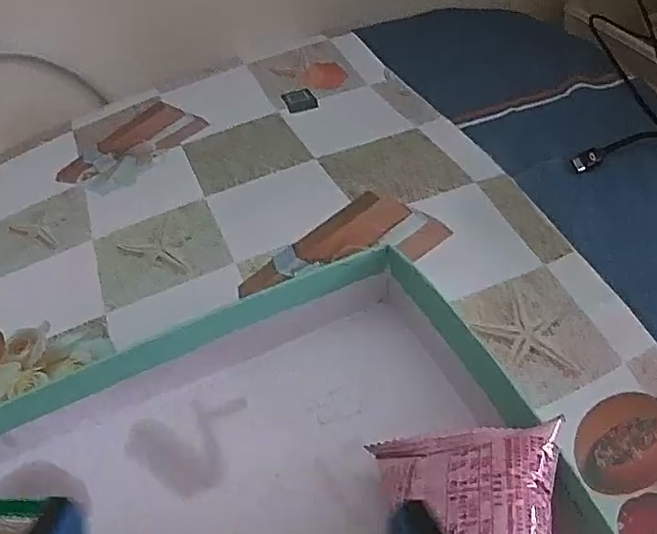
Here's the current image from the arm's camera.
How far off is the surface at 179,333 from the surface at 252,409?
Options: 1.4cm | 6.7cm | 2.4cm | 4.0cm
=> 4.0cm
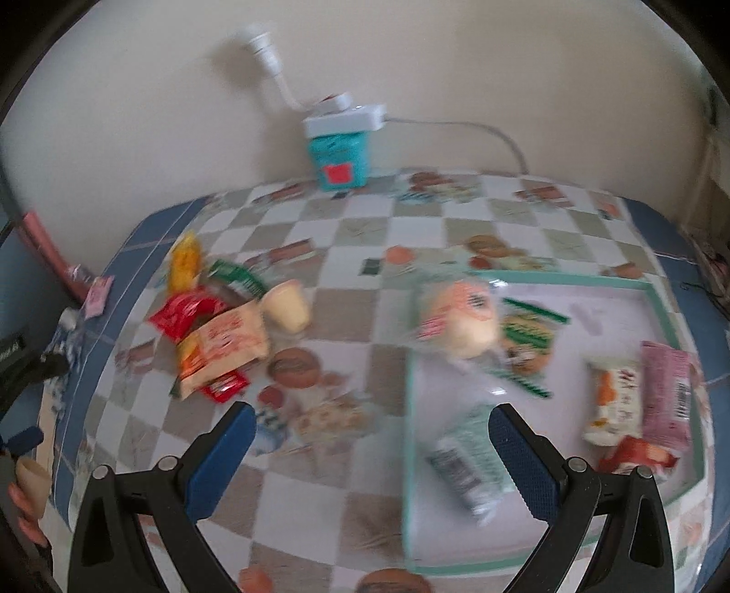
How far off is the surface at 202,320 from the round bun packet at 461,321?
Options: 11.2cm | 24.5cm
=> 24.5cm
